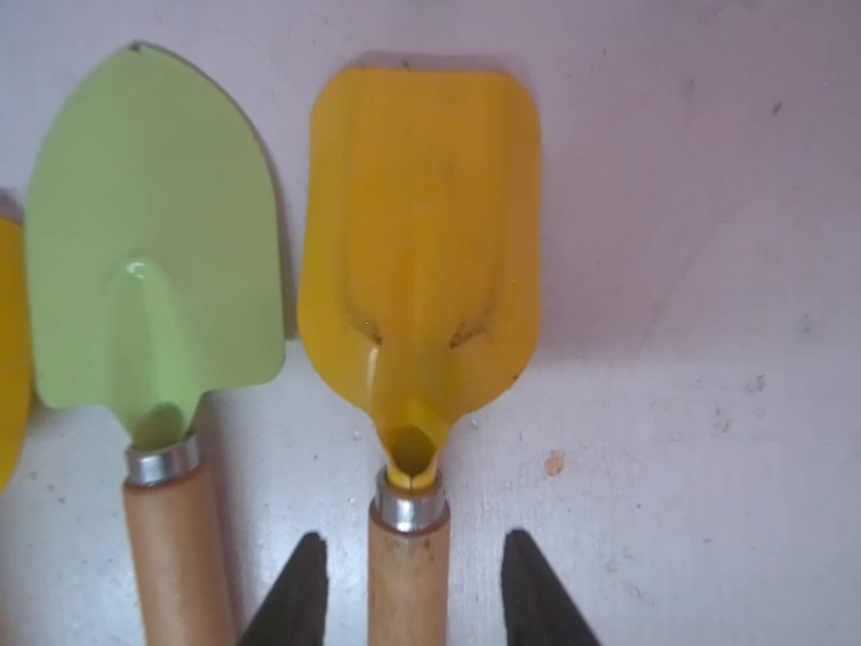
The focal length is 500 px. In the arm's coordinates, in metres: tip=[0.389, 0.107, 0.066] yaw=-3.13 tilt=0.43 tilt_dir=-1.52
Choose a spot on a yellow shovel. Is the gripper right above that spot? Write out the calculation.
Yellow shovel: at (422, 235)
Going straight down, the gripper lands at: (418, 493)
Error right in the picture ≈ 0.001 m
Error up in the picture ≈ 0.060 m
Picture right, in the arm's axes = (cos(yaw), sin(yaw)) = (cos(-3.13), sin(-3.13)) = (-1.000, -0.012)
Picture up, in the arm's axes = (-sin(yaw), cos(yaw)) = (0.012, -1.000)
Move = error right × picture right + error up × picture up = 0.001 × (-1.000, -0.012) + 0.060 × (0.012, -1.000) = (0.000, -0.060) m
Target = tip + move = (0.389, 0.107) + (0.000, -0.060) = (0.389, 0.047) m
Distance to move = √(0.000² + (-0.060)²) = 0.060 m
Lined up (within 0.02 m)? 0.060 ≥ 0.02, so no
